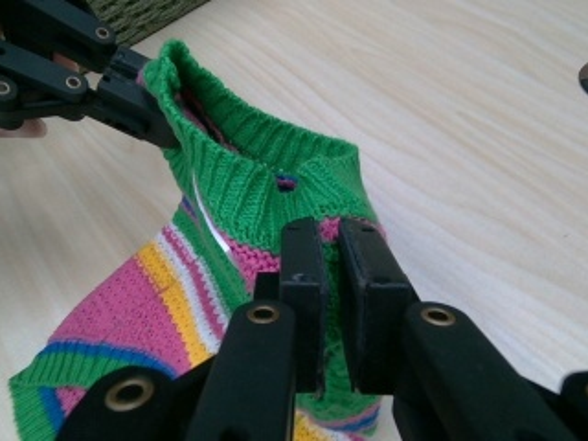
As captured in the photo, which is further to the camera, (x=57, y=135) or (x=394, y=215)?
(x=57, y=135)

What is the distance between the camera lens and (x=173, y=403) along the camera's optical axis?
0.054 meters

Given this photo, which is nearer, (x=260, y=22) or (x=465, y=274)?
(x=465, y=274)

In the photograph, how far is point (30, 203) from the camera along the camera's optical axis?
281 mm

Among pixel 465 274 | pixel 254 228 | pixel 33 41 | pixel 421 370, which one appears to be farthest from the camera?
pixel 465 274

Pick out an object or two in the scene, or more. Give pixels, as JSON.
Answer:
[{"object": "green collar", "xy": [265, 173]}]

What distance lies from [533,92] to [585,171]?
68 millimetres

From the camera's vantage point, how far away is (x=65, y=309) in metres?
0.240

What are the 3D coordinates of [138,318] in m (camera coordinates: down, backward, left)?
(0.054, -0.217, 0.085)

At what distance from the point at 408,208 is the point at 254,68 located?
169mm

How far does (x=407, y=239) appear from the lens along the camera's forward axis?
0.782 feet

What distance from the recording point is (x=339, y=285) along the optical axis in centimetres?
9.4

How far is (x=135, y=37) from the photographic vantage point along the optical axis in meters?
0.342

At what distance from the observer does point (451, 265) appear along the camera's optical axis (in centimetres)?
22.9

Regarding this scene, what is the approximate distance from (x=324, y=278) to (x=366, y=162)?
200mm

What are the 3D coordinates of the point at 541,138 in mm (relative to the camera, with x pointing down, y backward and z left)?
(-53, -262, -161)

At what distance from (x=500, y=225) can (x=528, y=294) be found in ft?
0.140

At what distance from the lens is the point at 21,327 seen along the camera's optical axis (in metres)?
0.237
